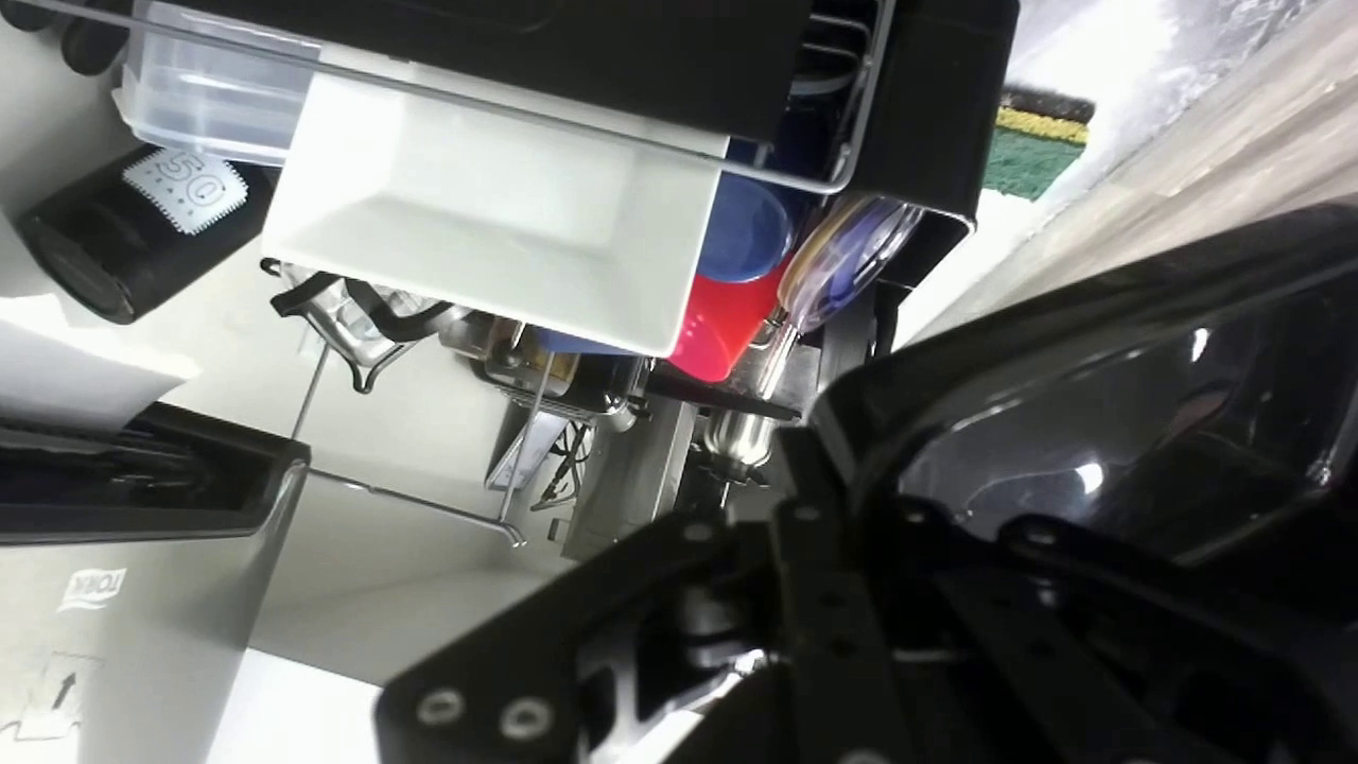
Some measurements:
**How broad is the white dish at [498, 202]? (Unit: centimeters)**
8.4 cm

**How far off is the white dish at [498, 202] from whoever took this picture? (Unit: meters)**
0.340 m

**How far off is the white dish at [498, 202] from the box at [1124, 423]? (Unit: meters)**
0.259 m

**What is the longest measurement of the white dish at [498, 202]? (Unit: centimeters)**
18.1 cm

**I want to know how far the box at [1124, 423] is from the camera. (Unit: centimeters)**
17.6 cm

